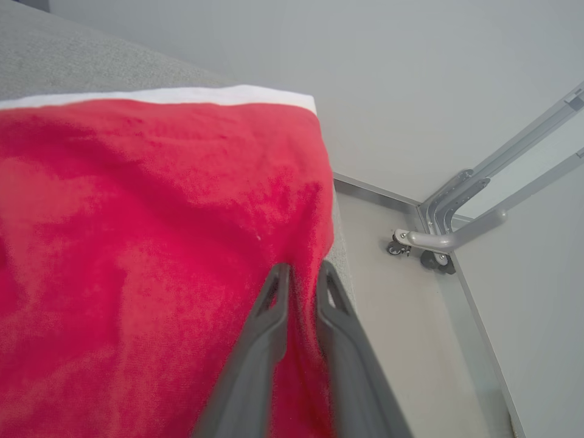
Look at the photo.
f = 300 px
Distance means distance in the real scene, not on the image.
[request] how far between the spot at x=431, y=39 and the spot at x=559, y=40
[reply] Somewhere around 24.1 cm.
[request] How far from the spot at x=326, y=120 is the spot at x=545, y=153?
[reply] Just about 51.2 cm.
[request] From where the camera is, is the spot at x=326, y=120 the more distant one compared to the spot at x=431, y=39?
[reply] Yep
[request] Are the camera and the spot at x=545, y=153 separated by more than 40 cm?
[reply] Yep
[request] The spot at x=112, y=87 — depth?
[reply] Roughly 23.3 cm from the viewpoint.
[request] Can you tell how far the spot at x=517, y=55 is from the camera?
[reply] Close to 56.5 cm.
